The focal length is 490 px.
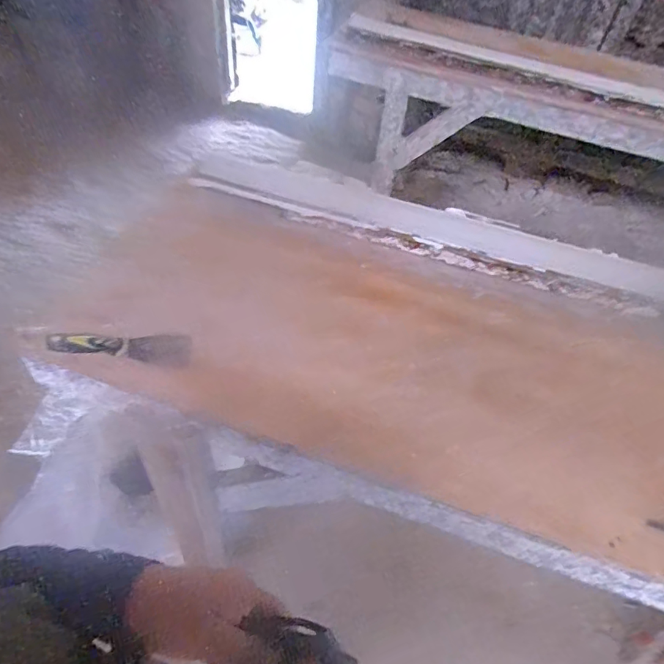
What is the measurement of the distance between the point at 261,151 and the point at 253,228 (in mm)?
1999

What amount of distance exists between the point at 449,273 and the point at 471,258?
49 millimetres

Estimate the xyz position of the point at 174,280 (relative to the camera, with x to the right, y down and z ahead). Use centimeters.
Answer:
(-26.3, -8.6, 81.7)

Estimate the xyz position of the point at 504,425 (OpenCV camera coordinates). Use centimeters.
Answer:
(24.5, 13.2, 69.3)

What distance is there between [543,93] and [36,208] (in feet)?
6.670

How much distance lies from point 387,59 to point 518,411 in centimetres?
131.5

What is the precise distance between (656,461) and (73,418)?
4.869 feet

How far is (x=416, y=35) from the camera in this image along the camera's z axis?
154.9 centimetres

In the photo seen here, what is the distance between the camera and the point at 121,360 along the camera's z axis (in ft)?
2.270

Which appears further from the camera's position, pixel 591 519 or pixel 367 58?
pixel 367 58

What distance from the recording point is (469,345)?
79.3 centimetres

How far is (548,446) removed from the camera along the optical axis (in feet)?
2.223

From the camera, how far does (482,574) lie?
1.304 m

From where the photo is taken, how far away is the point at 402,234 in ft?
2.956

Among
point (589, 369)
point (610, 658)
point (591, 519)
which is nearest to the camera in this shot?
point (591, 519)

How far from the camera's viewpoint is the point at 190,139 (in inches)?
103.53

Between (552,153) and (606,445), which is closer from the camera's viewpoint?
(606,445)

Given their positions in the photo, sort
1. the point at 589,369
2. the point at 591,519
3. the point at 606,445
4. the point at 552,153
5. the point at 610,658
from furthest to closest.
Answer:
1. the point at 552,153
2. the point at 610,658
3. the point at 589,369
4. the point at 606,445
5. the point at 591,519

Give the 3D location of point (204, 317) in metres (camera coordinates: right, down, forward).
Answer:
(-0.199, -0.023, 0.765)

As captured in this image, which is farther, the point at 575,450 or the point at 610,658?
the point at 610,658

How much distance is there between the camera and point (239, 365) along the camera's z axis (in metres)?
0.713

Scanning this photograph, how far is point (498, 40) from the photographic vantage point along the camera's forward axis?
171.0 centimetres

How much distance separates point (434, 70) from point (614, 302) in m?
1.055
